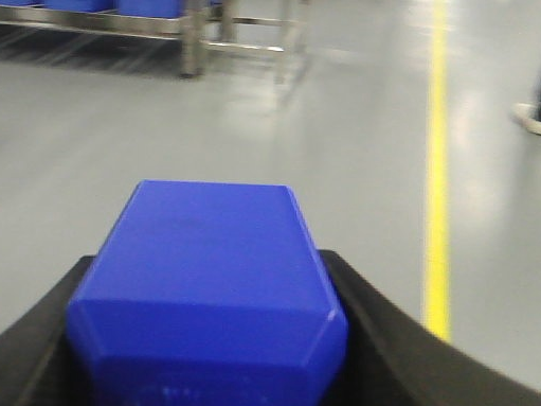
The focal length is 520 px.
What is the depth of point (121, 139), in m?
2.379
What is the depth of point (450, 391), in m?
0.068
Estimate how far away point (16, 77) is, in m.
3.067
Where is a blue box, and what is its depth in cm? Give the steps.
Pixel: (206, 320)
Edges: (68, 306), (340, 306)
Apparent size = 340 - 68 = 272 px
True size ≈ 4.5 cm
Distance from the camera = focal length * true size / apparent size = 520 * 4.5 / 272 = 8.6 cm
